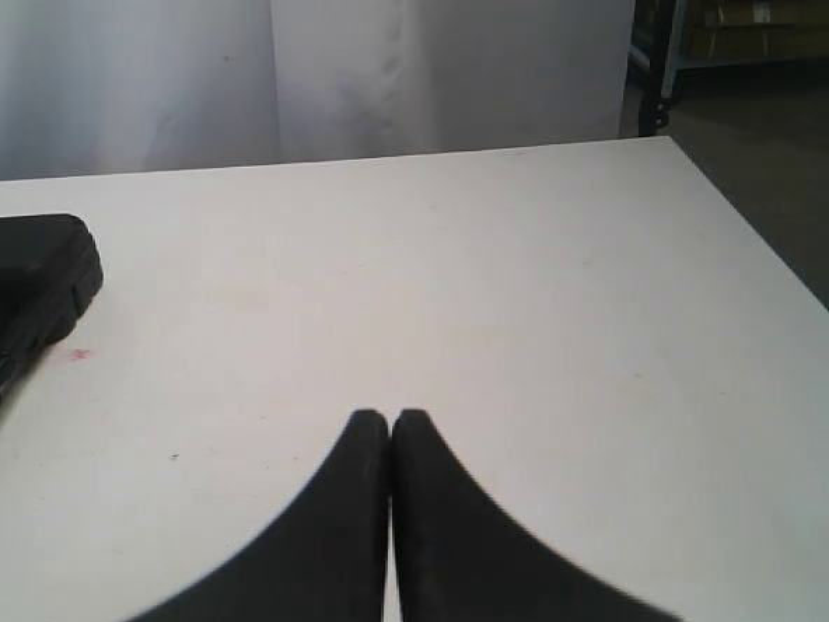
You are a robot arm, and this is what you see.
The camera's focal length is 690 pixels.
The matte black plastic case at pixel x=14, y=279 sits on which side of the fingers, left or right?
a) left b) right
a)
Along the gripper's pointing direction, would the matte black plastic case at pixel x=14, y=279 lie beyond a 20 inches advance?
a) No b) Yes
a)
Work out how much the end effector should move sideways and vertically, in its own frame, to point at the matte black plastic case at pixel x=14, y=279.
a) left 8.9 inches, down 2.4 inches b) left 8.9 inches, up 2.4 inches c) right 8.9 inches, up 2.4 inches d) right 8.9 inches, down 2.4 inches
a)
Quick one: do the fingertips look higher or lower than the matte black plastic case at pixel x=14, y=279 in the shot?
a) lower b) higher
a)
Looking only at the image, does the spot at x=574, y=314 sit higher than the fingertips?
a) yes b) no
a)
